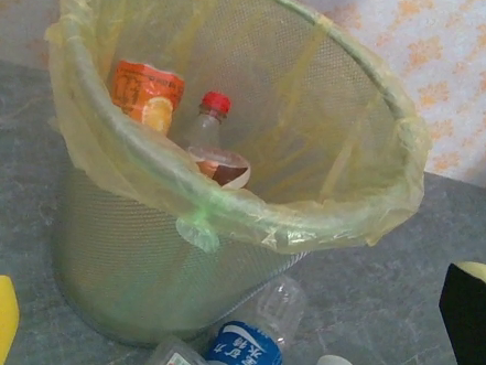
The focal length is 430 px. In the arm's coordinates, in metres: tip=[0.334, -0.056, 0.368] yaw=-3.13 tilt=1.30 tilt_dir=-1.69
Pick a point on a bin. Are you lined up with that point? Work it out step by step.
Bin: at (129, 246)
Spot straight below the gripper: below the image
Error right in the image ≈ 0.009 m
Error up in the image ≈ 0.114 m
Image right, in the arm's axes = (cos(yaw), sin(yaw)) = (cos(-3.13), sin(-3.13)) = (-1.000, -0.012)
Image up, in the arm's axes = (-sin(yaw), cos(yaw)) = (0.012, -1.000)
Move = error right × image right + error up × image up = 0.009 × (-1.000, -0.012) + 0.114 × (0.012, -1.000) = (-0.008, -0.114) m
New position = tip + move = (0.334, -0.056) + (-0.008, -0.114) = (0.326, -0.170) m
Distance to move = √((-0.008)² + (-0.114)²) = 0.114 m
Lined up (within 0.02 m)? 0.114 ≥ 0.02, so no
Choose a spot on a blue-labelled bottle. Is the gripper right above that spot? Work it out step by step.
Blue-labelled bottle: at (249, 355)
Spot straight below the gripper: below the image
Error right in the image ≈ 0.154 m
Error up in the image ≈ 0.100 m
Image right, in the arm's axes = (cos(yaw), sin(yaw)) = (cos(-3.13), sin(-3.13)) = (-1.000, -0.012)
Image up, in the arm's axes = (-sin(yaw), cos(yaw)) = (0.012, -1.000)
Move = error right × image right + error up × image up = 0.154 × (-1.000, -0.012) + 0.100 × (0.012, -1.000) = (-0.153, -0.102) m
New position = tip + move = (0.334, -0.056) + (-0.153, -0.102) = (0.181, -0.158) m
Distance to move = √((-0.153)² + (-0.102)²) = 0.184 m
Lined up (within 0.02 m)? 0.184 ≥ 0.02, so no
